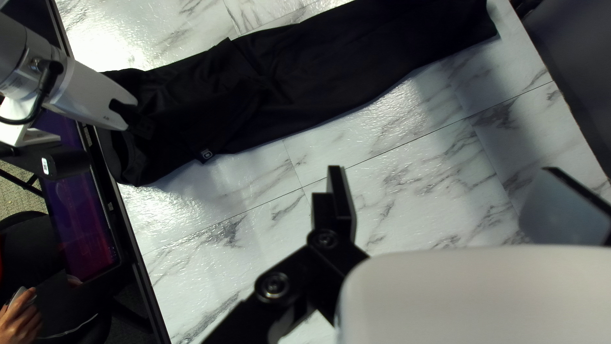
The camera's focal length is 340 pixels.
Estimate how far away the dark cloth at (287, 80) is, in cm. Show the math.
Real size ~ 70.4 cm
Edge pixels: (100, 135), (492, 21)
Size in the image = sqrt((492 - 100)**2 + (135 - 21)**2) = 408 px
Depth = focal length * real size / size in the image = 340 * 70.4 / 408 = 58.7 cm
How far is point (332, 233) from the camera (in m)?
0.107
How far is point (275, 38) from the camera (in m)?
0.600
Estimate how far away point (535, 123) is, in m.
0.560
